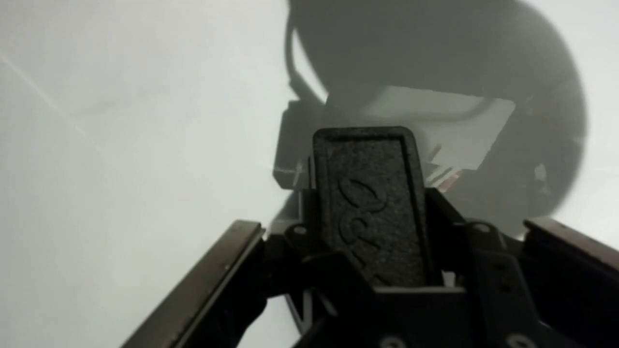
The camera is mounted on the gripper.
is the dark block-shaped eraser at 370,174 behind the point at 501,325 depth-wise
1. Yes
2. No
1. Yes
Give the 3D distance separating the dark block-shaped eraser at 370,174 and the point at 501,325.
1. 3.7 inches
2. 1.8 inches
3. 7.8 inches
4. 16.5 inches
1. 3.7 inches
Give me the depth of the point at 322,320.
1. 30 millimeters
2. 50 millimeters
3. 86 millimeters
3. 86 millimeters
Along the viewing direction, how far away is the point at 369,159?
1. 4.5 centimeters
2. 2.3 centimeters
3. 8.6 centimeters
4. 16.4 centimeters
4. 16.4 centimeters
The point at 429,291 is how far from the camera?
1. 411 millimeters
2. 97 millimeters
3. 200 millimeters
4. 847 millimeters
2. 97 millimeters
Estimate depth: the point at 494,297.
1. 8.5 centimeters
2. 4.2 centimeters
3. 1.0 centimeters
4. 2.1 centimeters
1. 8.5 centimeters
